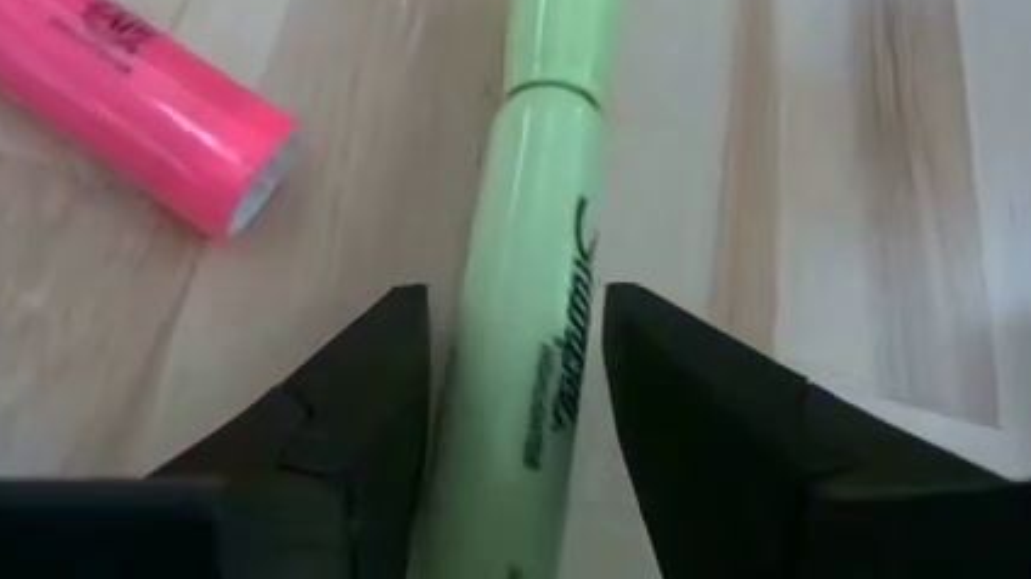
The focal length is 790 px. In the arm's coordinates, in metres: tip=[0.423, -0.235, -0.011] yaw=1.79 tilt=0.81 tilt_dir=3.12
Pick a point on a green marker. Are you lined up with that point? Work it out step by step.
Green marker: at (489, 533)
Where the gripper would land if it went straight down: (523, 324)
Gap right in the picture ≈ -0.009 m
Gap up in the picture ≈ -0.027 m
Picture right, in the arm's axes = (cos(yaw), sin(yaw)) = (cos(1.79), sin(1.79)) = (-0.217, 0.976)
Picture up, in the arm's axes = (-sin(yaw), cos(yaw)) = (-0.976, -0.217)
Move = gap right × picture right + gap up × picture up = -0.009 × (-0.217, 0.976) + (-0.027) × (-0.976, -0.217) = (0.028, -0.003) m
Goal = tip + move = (0.423, -0.235) + (0.028, -0.003) = (0.451, -0.238) m
Length of the move = √(0.028² + (-0.003)²) = 0.028 m
Lined up (within 0.02 m)? 0.028 ≥ 0.02, so no
